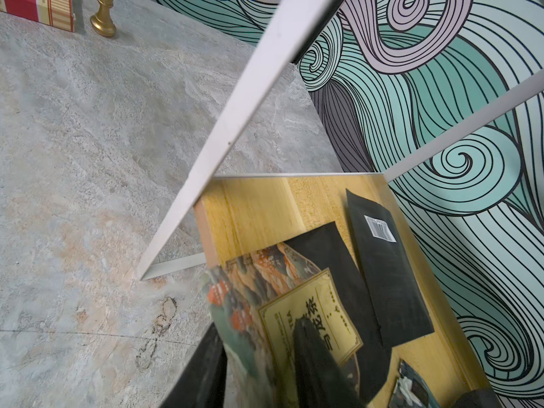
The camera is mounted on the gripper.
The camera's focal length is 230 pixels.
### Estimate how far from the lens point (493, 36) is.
14.9 inches

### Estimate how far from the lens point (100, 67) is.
10.4 inches

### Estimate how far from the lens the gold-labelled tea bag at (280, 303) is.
3.9 inches

